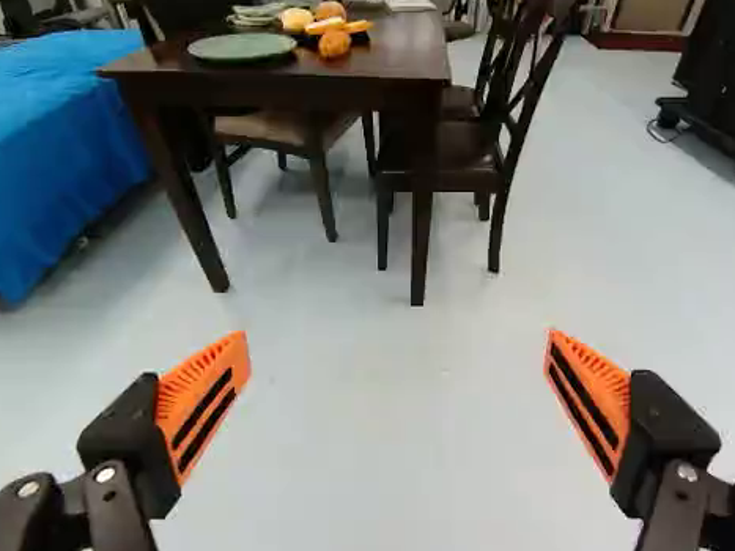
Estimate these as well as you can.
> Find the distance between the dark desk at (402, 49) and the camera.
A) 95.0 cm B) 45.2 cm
A) 95.0 cm
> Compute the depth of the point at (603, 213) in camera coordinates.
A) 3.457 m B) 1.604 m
B) 1.604 m
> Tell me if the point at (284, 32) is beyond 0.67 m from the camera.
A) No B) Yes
B) Yes
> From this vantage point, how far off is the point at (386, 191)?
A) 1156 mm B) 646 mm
A) 1156 mm
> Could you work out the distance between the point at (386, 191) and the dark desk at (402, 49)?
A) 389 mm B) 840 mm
A) 389 mm
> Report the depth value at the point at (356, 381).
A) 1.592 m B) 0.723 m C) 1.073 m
C) 1.073 m
